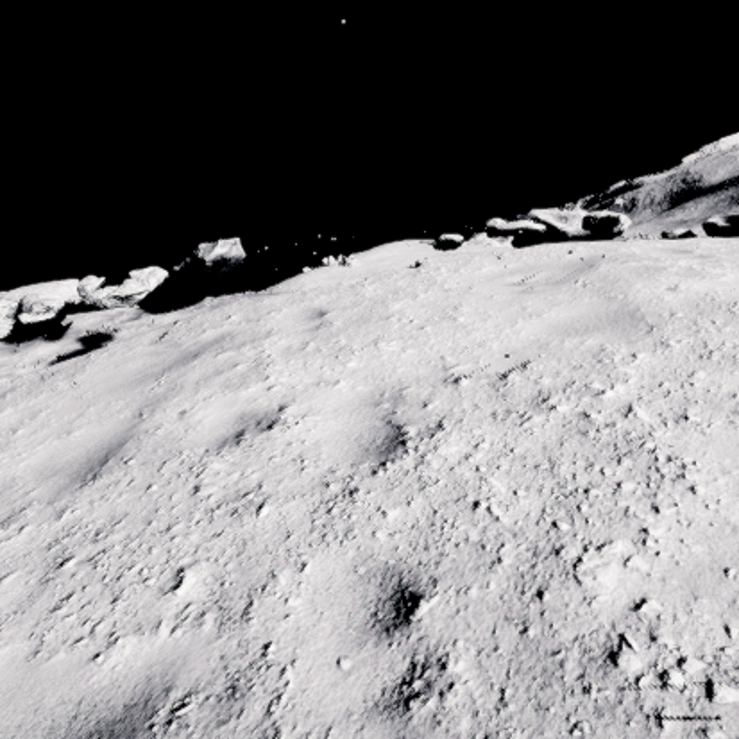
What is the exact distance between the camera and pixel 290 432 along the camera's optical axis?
13.0ft

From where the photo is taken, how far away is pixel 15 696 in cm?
241

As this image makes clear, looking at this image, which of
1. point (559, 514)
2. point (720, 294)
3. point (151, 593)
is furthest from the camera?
point (720, 294)

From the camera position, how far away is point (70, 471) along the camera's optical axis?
4.23 meters

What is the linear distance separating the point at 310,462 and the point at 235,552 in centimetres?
81

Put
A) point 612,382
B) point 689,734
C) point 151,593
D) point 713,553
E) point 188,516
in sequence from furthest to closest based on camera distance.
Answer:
point 612,382, point 188,516, point 151,593, point 713,553, point 689,734

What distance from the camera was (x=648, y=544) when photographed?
2.24m

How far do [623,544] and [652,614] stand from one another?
371 mm

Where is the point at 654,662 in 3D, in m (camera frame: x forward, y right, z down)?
(1.77, 0.93, 0.96)

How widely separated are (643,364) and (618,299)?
1.36 meters

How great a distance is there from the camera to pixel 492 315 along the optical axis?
535 centimetres

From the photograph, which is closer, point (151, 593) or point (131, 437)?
point (151, 593)

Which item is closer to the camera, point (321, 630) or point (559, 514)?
point (321, 630)

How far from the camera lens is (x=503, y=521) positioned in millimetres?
2621

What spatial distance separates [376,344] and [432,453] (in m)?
1.97

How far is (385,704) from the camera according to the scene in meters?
1.92

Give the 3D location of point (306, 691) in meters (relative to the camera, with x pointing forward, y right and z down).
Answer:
(2.06, -0.23, 1.19)

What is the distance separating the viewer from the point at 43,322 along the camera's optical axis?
10845 millimetres

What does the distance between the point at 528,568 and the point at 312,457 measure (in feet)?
5.50

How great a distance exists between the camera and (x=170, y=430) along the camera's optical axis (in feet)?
14.4

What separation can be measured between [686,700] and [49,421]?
5.34 meters

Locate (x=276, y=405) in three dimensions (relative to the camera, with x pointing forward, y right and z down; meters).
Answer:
(4.39, -0.70, 0.29)
